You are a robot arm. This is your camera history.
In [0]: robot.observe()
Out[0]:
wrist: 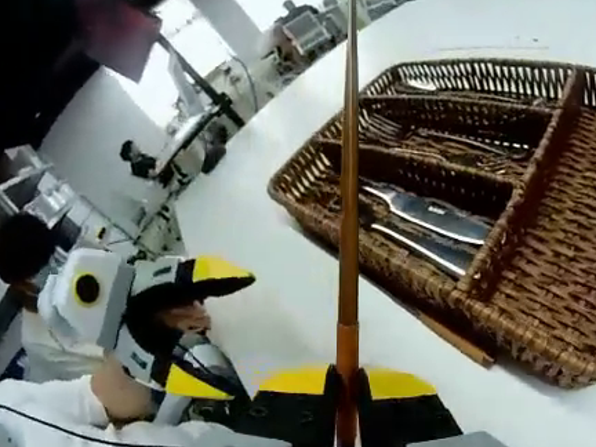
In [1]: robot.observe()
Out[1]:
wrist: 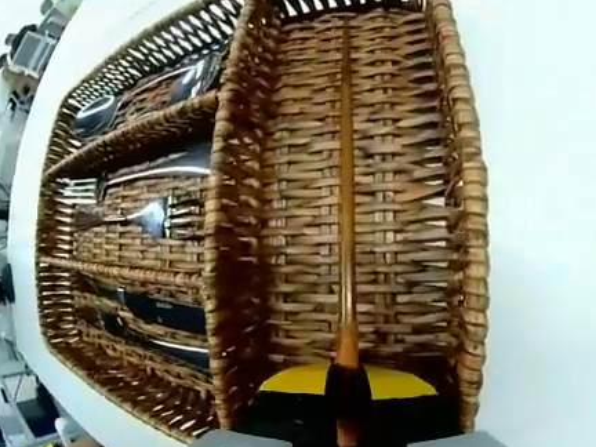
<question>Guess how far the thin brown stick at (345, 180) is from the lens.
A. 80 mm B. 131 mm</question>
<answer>B. 131 mm</answer>
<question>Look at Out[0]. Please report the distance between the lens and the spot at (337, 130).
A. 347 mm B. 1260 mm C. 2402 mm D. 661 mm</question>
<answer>A. 347 mm</answer>
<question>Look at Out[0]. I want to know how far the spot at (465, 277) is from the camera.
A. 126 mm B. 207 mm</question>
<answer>A. 126 mm</answer>
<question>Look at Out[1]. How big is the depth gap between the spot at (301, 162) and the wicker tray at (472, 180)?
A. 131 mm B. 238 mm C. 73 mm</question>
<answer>C. 73 mm</answer>
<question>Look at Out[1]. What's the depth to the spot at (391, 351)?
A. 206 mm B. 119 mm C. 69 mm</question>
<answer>B. 119 mm</answer>
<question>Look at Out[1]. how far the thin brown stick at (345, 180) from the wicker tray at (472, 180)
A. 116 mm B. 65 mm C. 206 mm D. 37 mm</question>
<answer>B. 65 mm</answer>
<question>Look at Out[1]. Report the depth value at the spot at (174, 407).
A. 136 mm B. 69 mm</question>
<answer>A. 136 mm</answer>
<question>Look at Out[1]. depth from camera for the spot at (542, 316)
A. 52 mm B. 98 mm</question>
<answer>B. 98 mm</answer>
